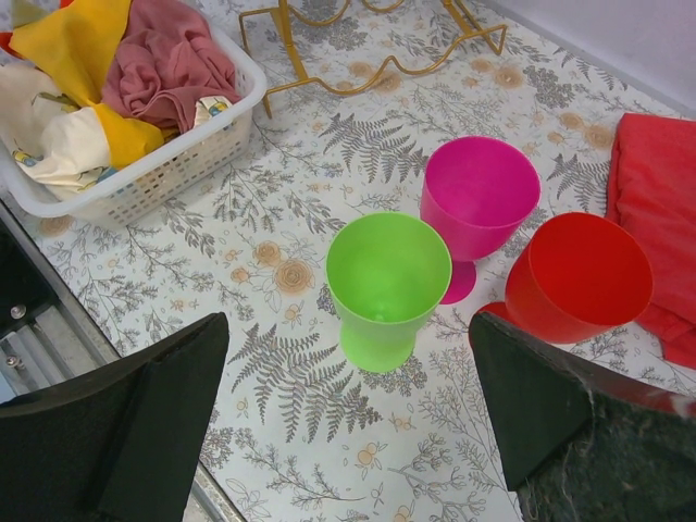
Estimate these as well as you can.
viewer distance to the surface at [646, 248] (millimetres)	430
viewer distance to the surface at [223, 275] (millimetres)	462
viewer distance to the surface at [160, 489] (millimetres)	96
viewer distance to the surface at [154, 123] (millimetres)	435
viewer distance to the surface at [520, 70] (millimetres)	596
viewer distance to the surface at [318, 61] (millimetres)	605
